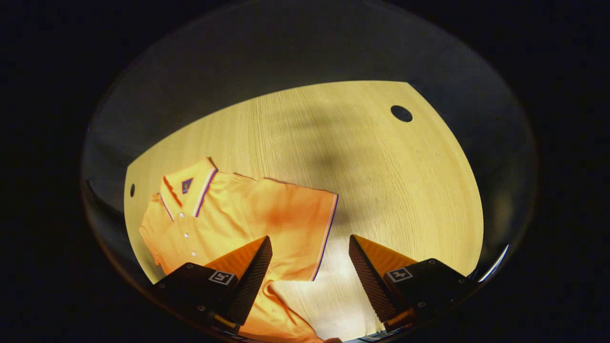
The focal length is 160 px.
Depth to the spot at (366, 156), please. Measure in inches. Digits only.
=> 9
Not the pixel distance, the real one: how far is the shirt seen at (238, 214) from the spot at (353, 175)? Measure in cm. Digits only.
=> 19
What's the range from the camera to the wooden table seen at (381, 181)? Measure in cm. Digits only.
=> 21
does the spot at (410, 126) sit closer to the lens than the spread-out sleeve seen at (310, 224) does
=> nope
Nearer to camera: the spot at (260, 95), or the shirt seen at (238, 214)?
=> shirt seen at (238, 214)
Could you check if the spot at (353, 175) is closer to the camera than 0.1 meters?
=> nope
